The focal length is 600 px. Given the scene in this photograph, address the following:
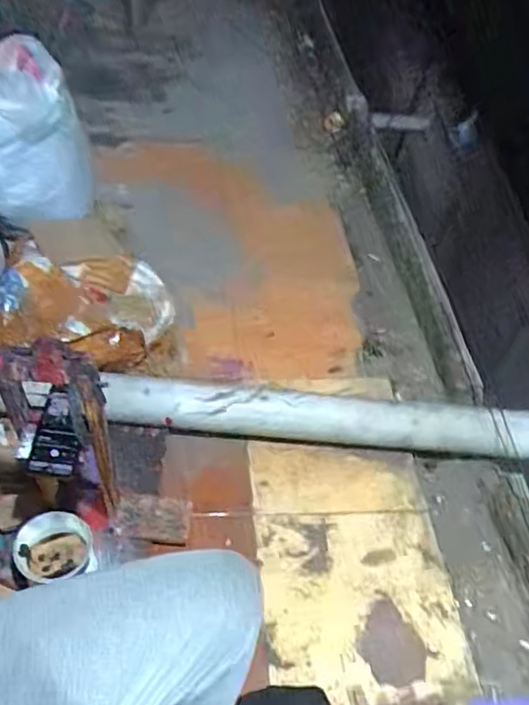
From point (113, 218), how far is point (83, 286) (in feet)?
1.28

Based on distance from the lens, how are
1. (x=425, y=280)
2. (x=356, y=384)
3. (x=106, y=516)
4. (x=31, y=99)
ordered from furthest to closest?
(x=425, y=280) > (x=356, y=384) > (x=31, y=99) > (x=106, y=516)

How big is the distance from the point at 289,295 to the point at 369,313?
272 mm

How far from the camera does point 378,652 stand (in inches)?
44.03

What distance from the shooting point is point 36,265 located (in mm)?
1416

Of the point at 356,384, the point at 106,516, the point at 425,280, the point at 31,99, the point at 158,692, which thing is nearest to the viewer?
the point at 158,692

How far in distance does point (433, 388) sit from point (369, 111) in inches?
59.80

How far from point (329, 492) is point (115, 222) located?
100.6 cm

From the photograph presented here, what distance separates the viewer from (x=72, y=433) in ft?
2.96

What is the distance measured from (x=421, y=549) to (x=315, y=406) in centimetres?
38.6

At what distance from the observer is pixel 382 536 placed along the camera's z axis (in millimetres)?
1284

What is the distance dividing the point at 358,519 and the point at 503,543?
0.32 metres

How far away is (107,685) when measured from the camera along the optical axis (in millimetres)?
526

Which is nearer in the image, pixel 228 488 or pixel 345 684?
pixel 345 684

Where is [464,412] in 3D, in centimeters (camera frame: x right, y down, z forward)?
(45.5, 14.0, 138.0)

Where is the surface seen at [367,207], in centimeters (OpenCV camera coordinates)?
(34.0, -47.4, 206.9)

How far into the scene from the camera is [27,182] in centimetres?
142.7

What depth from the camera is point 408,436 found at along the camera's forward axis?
4.619 ft

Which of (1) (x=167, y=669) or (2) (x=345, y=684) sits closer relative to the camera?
(1) (x=167, y=669)

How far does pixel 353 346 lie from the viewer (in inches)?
68.03

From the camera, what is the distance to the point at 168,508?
120.6 centimetres

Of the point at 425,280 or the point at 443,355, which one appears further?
the point at 425,280

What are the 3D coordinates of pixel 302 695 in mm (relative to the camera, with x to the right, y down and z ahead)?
(70, 610, 1010)
